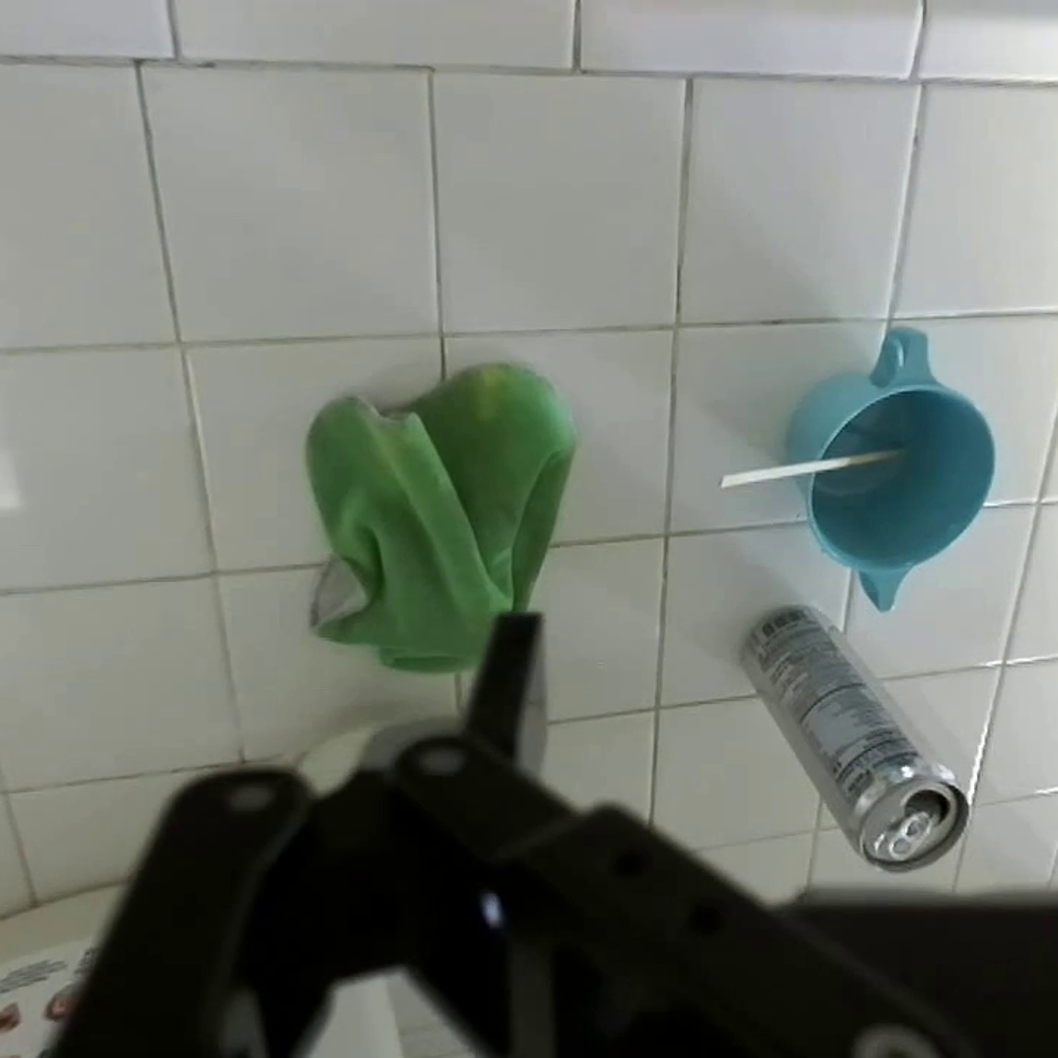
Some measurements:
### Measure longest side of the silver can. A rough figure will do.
about 16 cm

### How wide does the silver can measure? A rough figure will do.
about 5 cm

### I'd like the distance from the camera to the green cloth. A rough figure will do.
about 49 cm

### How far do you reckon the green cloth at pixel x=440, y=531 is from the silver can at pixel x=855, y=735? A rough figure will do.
about 22 cm

